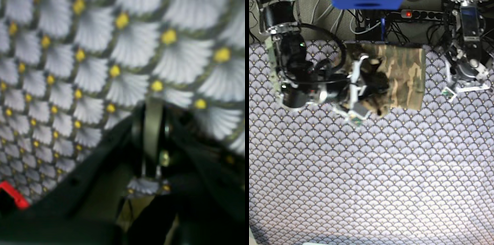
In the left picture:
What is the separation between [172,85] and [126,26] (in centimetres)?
3.8

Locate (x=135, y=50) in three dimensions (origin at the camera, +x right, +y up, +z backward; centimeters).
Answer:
(0.7, 3.9, -10.0)

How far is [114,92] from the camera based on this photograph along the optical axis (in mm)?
120

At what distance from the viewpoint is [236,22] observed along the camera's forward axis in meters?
0.07

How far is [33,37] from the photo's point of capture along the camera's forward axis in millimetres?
132

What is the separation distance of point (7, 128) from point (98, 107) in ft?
0.44

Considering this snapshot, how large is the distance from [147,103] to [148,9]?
0.149 ft

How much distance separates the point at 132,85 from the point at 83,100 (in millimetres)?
43

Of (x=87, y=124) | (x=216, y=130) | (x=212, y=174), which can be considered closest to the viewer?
(x=212, y=174)

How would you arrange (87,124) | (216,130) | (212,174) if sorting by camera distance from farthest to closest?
(87,124), (216,130), (212,174)

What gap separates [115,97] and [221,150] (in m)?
0.07

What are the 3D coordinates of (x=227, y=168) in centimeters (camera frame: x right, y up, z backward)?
(6.4, -2.8, -10.4)

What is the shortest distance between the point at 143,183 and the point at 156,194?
16 mm

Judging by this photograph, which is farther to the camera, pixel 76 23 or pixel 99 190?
pixel 76 23

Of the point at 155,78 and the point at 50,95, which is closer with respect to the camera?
the point at 155,78

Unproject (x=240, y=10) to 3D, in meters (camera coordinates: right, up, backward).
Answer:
(0.048, 0.046, -0.069)

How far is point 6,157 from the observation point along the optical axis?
0.26 m

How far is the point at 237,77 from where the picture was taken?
0.08 metres

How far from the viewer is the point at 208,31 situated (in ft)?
0.26

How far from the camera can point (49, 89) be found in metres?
0.15

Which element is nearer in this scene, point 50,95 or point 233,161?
point 233,161

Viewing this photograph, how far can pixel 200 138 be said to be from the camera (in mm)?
105

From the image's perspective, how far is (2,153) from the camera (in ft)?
0.84
